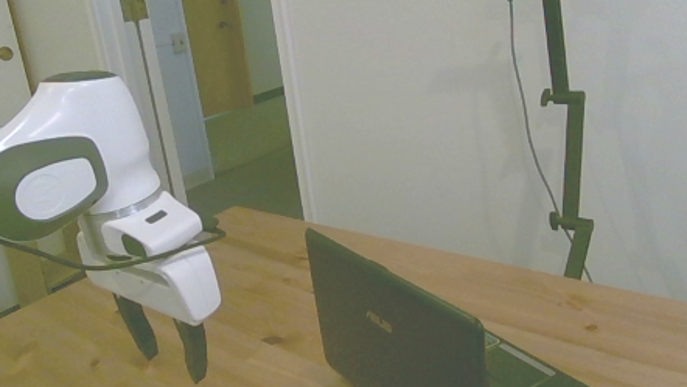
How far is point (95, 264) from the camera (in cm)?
69.0
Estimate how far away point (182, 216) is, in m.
0.60
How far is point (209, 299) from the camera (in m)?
0.60
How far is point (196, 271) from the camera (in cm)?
59.5
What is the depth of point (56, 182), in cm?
52.3
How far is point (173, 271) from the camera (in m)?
0.58
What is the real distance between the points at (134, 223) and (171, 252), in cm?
4.6
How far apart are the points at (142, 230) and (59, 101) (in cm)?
14.1
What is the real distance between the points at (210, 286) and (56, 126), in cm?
21.0
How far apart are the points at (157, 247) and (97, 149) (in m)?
0.11
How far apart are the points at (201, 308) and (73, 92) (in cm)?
23.7
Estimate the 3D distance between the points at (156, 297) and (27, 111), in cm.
22.5
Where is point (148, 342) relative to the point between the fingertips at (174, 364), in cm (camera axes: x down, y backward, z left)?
-1.9, -1.8, 3.6
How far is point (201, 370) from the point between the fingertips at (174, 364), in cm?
4.9
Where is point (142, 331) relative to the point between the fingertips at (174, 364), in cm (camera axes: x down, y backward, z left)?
-3.4, -1.0, 4.0
